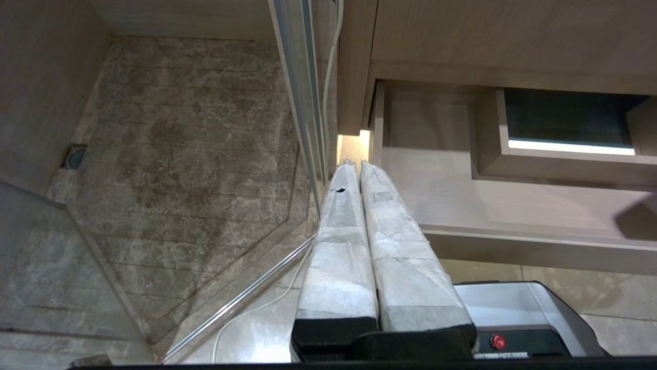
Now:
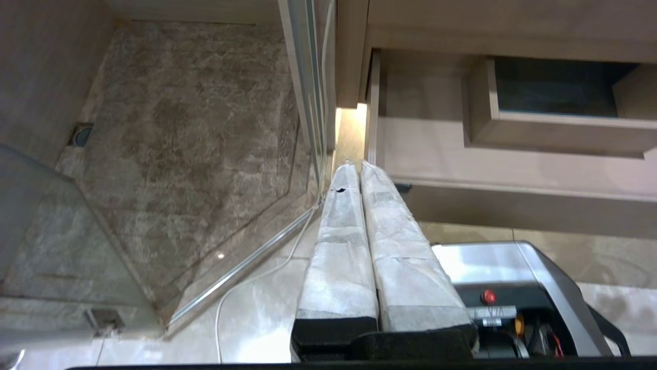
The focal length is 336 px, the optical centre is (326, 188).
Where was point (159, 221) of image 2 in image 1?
[155, 249]
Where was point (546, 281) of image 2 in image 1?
[558, 323]
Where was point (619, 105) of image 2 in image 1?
[633, 134]
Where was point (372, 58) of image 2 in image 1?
[376, 89]
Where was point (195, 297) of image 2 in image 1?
[192, 330]
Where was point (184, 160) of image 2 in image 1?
[180, 184]
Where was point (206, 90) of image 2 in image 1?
[203, 110]
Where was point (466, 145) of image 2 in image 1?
[473, 176]
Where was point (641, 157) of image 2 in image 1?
[652, 189]
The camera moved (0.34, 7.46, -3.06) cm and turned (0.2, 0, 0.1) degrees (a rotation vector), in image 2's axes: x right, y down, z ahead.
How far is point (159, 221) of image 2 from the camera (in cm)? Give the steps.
In image 1: (155, 249)
Lens distortion: small
Without the rotation = (155, 249) rotated by (-0.2, 0, -0.1) degrees = (155, 251)
Parallax in y = 251 − 221 = 30 px
Pixels from centre = 251 − 188 = 63 px
Depth = (focal length × move down − pixels from centre × move ahead) / parallax = (336 × 7.46 − 63 × (-3.06)) / 30 = (2506.56 − (-192.78)) / 30 = 2699.34 / 30 = 90.0 cm
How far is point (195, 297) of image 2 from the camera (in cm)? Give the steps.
In image 1: (192, 330)
Lens distortion: small
Without the rotation = (192, 330) rotated by (-0.2, 0, -0.1) degrees = (192, 332)
Parallax in y = 332 − 297 = 35 px
Pixels from centre = 332 − 188 = 144 px
Depth = (focal length × move down − pixels from centre × move ahead) / parallax = (336 × 7.46 − 144 × (-3.06)) / 35 = (2506.56 − (-440.64)) / 35 = 2947.2 / 35 = 84.2 cm
